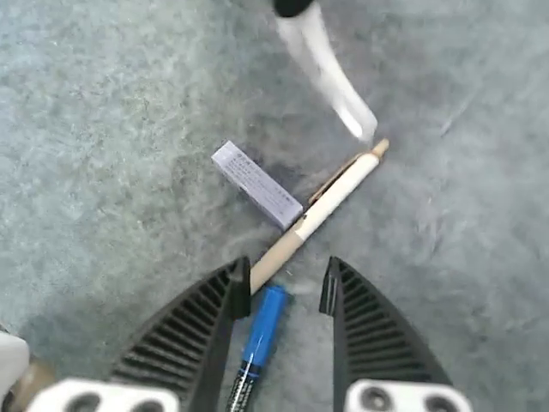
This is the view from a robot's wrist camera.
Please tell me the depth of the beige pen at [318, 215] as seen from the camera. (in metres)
0.214 metres
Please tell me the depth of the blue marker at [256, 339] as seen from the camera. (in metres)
0.198 metres
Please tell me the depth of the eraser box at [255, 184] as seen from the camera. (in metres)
0.216 metres
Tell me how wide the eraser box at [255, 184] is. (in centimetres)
1.6 centimetres
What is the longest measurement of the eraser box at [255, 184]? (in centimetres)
6.2 centimetres
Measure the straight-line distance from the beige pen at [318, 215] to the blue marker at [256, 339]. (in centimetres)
7.3 centimetres
